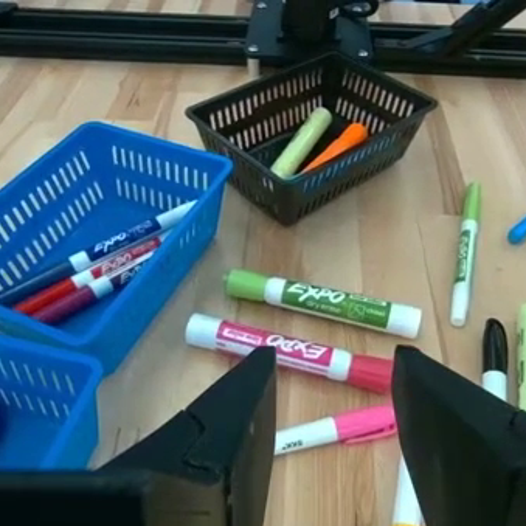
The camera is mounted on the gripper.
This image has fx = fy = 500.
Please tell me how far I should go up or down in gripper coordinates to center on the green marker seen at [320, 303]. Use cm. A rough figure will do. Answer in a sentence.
In gripper coordinates, the vertical correction needed to align with the green marker seen at [320, 303] is 6 cm down.
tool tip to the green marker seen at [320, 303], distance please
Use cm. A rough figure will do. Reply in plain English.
Straight-line range from the fingertips to the green marker seen at [320, 303]: 19 cm.
